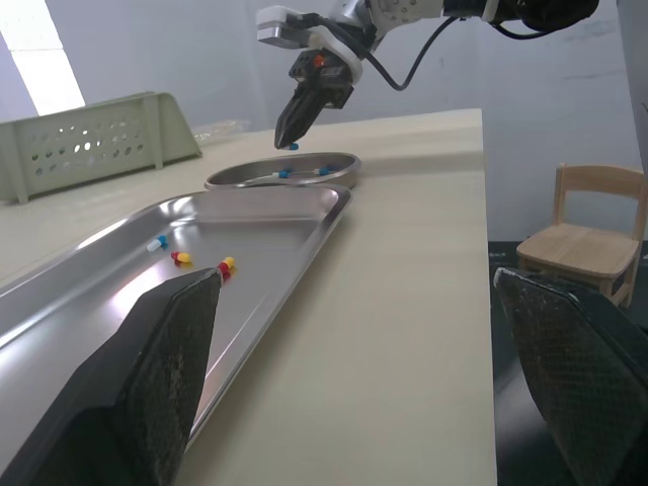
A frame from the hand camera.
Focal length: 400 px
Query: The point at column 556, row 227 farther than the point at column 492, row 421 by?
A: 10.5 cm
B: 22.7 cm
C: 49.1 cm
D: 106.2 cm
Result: D
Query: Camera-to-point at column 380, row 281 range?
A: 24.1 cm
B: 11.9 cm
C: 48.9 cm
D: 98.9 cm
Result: A
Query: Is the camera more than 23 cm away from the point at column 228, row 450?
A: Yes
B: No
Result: B
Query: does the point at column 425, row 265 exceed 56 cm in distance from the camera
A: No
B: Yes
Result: A
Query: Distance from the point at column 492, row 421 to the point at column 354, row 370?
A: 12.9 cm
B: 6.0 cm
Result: B
